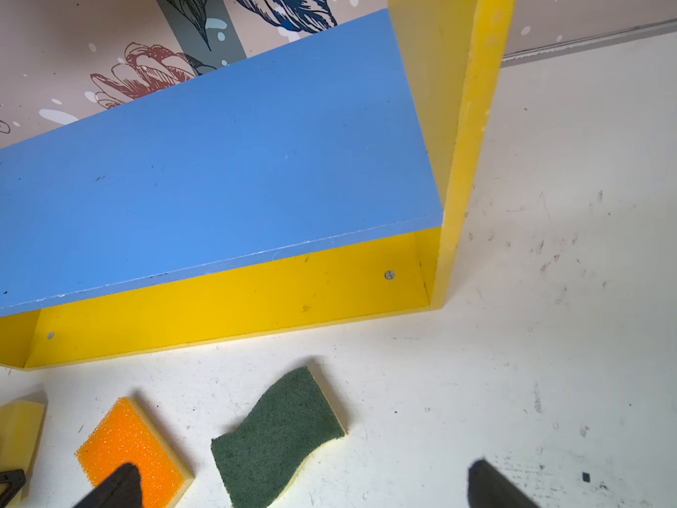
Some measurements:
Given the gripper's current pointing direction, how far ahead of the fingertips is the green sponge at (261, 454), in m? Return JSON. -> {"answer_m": 0.13}
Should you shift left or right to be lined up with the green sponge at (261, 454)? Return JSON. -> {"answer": "left"}
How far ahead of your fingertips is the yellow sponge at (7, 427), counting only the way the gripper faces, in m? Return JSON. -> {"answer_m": 0.20}
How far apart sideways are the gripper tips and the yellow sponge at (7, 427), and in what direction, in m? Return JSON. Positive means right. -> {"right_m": -0.32}
